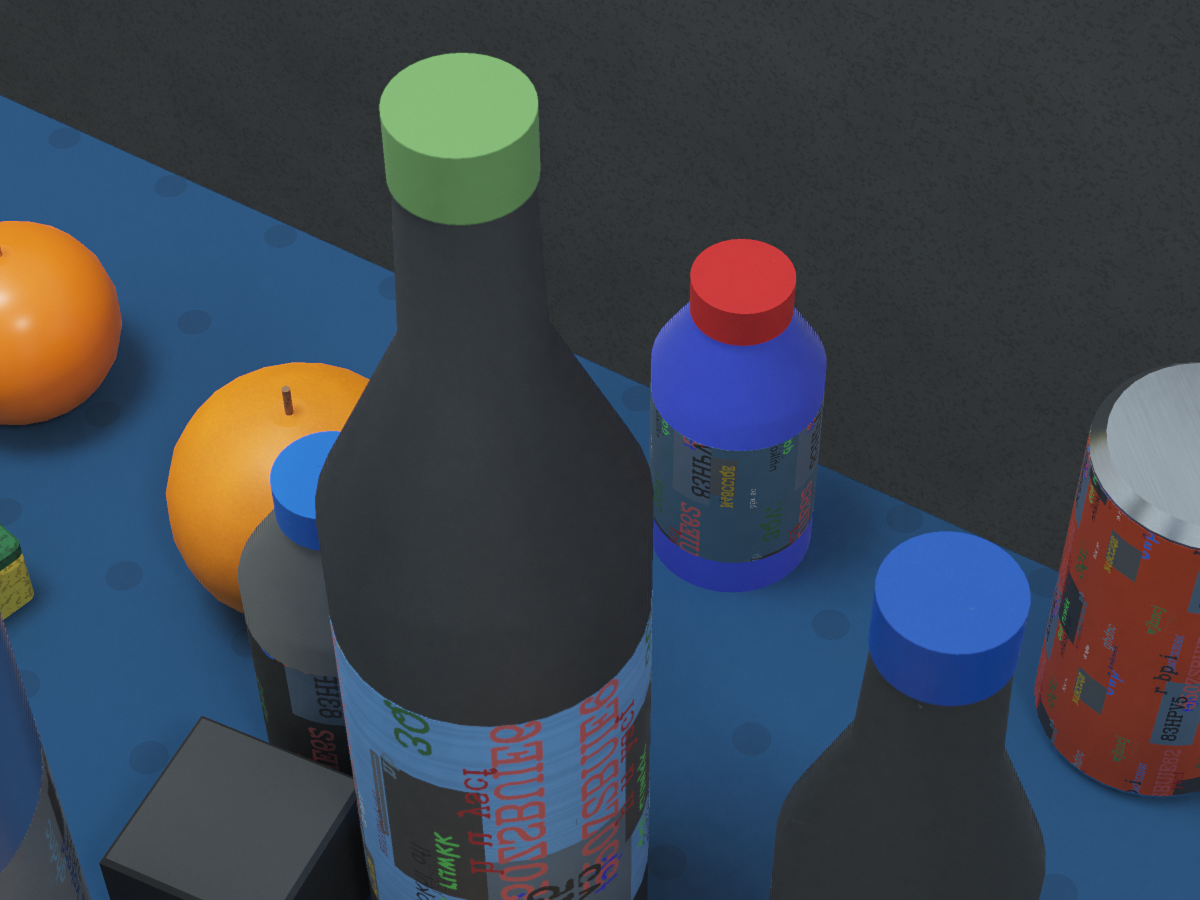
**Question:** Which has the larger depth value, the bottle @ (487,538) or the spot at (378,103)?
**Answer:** the spot at (378,103)

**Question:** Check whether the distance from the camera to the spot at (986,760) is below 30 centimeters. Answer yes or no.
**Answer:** no

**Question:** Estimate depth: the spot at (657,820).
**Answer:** roughly 71.3 centimeters

